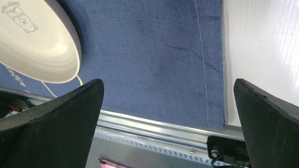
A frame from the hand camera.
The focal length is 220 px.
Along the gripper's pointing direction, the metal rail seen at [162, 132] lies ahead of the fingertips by 6.4 cm.
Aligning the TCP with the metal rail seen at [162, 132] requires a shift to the left.
